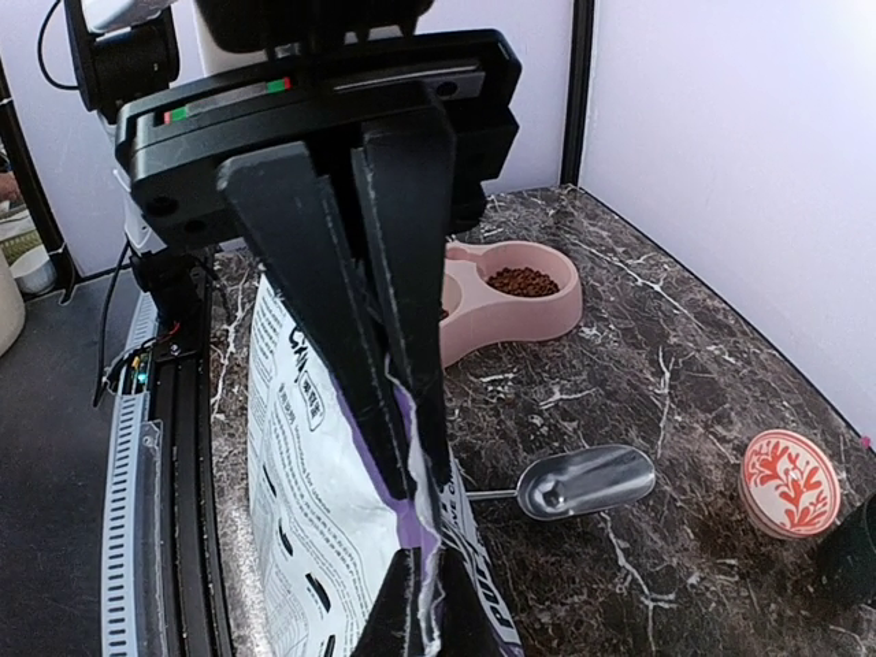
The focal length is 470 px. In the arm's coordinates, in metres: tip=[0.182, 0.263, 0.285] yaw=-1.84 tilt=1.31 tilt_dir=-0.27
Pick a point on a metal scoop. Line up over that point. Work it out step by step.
Metal scoop: pixel (591, 479)
Going straight down, the gripper lands at: (426, 568)
Offset right in the picture ≈ 0.135 m
Offset up in the picture ≈ 0.155 m
Picture right, in the arm's axes = (cos(yaw), sin(yaw)) = (cos(-1.84), sin(-1.84)) = (-0.266, -0.964)
Picture up, in the arm's axes = (-sin(yaw), cos(yaw)) = (0.964, -0.266)
Move = offset right × picture right + offset up × picture up = 0.135 × (-0.266, -0.964) + 0.155 × (0.964, -0.266) = (0.114, -0.171) m
New position = tip + move = (0.182, 0.263) + (0.114, -0.171) = (0.296, 0.092) m
Length of the move = √(0.114² + (-0.171)²) = 0.206 m
Lined up before the move (within 0.02 m)? 0.206 ≥ 0.02, so no
